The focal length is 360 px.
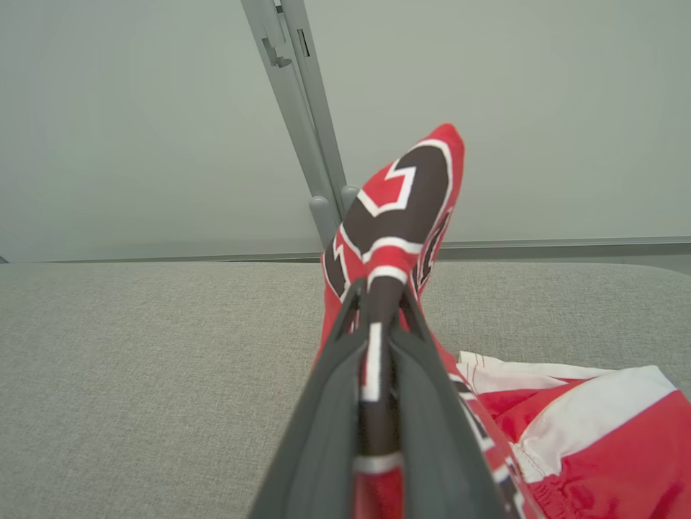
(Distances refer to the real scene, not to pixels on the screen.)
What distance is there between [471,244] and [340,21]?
1.467 feet

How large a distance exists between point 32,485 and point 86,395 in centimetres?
7.1

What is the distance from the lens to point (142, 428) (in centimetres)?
28.5

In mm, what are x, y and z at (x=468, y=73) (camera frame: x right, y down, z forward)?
(161, -243, 451)

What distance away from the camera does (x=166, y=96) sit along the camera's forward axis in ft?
1.746

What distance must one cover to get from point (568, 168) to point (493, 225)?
0.157m

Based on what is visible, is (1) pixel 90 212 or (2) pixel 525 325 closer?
(2) pixel 525 325

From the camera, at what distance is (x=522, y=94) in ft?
1.505

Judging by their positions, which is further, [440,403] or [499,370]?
[499,370]

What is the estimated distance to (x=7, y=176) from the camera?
71.2 centimetres

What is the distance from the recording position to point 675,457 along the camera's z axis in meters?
0.180

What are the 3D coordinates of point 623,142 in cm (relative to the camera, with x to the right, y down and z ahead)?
(40.6, -17.1, 48.5)

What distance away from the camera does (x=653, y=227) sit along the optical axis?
23.50 inches

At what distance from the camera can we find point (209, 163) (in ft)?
2.023

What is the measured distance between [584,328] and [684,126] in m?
0.411

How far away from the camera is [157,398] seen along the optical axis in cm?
30.0

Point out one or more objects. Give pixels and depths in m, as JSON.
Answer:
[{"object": "garment", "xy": [402, 210], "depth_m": 0.097}]

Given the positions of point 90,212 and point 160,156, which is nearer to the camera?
point 160,156
